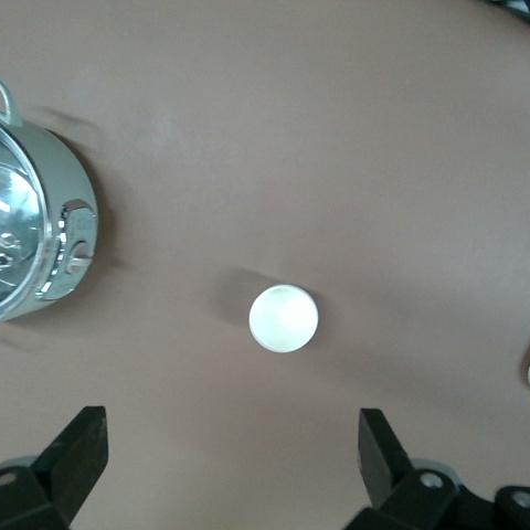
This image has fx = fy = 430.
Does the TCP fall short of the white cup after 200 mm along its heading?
yes
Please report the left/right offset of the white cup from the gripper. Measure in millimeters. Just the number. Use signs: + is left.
-38
